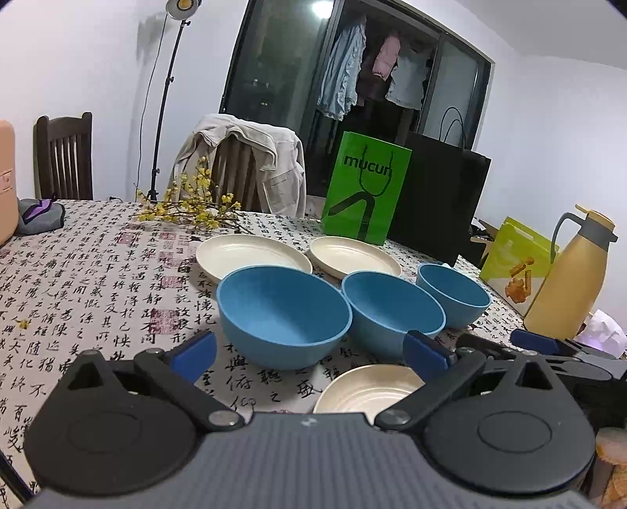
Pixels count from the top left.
Need depth of the surface at (x=353, y=484) from the camera. Use mm.
Answer:
41
Guess how far the surface at (x=464, y=309) is from the lens. Use mm.
Answer:
423
Which is the closer of the two, the surface at (x=487, y=214) or the surface at (x=530, y=305)?
Answer:
surface at (x=530, y=305)
How far does the camera sit from the surface at (x=259, y=333), in mm?
Answer:
360
Between the surface at (x=464, y=309) and the surface at (x=487, y=214), how far is it, in mm?
Answer:
2924
Tell me the distance from the viewpoint to the surface at (x=425, y=369). Use mm.
Answer:
110
How far is the surface at (x=270, y=70) from me, looking through this camera, in mm?
Answer:
1850
